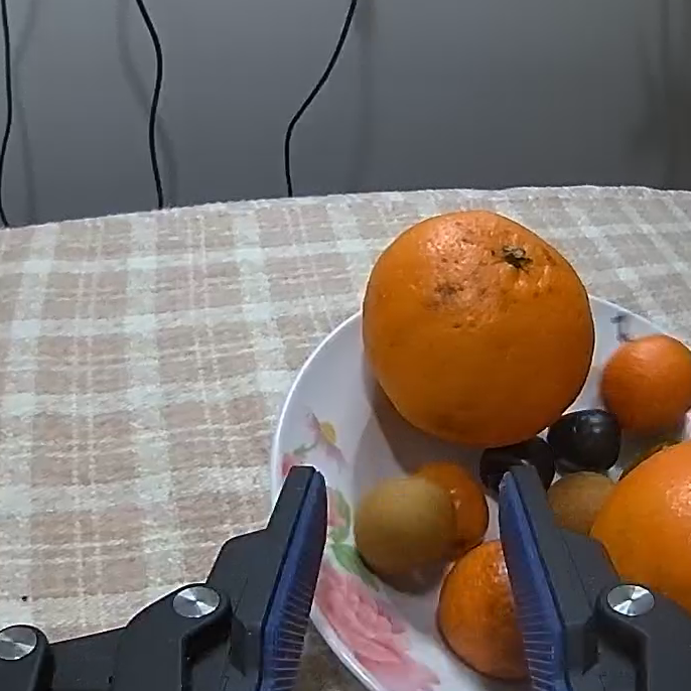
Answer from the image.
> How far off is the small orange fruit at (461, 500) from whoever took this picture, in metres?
Approximately 0.173 m.
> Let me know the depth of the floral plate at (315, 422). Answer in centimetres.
Somewhere near 17.8 cm.
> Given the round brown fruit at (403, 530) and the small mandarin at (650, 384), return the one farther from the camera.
I think the small mandarin.
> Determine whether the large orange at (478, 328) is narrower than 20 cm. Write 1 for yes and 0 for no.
1
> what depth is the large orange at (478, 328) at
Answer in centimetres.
Roughly 16.3 cm.
